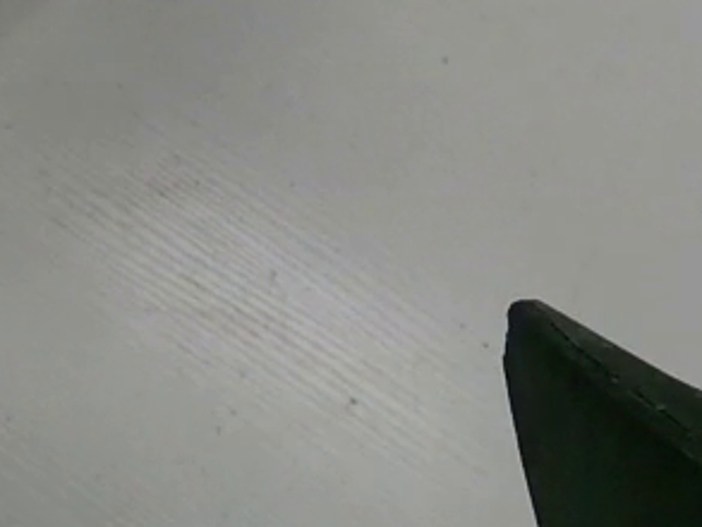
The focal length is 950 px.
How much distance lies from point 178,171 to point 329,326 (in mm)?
83

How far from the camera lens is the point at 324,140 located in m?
0.378

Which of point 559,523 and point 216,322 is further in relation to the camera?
point 216,322

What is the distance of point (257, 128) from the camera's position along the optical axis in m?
0.368

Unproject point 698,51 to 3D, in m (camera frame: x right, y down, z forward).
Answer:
(0.161, -0.099, 0.451)

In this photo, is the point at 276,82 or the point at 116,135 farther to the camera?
the point at 276,82

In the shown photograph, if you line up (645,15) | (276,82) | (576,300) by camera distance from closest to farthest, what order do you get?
(276,82), (576,300), (645,15)

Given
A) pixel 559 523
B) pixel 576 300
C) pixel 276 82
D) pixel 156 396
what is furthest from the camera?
pixel 576 300

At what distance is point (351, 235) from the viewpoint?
14.84 inches

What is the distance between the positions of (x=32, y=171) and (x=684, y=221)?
0.925ft

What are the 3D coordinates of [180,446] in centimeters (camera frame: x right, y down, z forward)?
(-6.2, 6.6, 34.3)

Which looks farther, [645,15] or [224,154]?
[645,15]

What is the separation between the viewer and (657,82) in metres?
0.440

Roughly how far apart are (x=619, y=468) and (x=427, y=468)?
27.6 centimetres

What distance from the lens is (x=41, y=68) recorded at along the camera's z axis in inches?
13.43

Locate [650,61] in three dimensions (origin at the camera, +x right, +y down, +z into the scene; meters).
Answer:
(0.136, -0.093, 0.440)

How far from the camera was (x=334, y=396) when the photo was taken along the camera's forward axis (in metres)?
0.366

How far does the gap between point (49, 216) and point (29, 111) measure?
0.040 meters

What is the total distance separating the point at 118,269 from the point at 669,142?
254mm

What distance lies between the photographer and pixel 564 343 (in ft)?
0.410

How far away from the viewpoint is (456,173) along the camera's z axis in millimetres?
397

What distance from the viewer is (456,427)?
383 mm

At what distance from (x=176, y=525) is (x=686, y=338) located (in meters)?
0.233
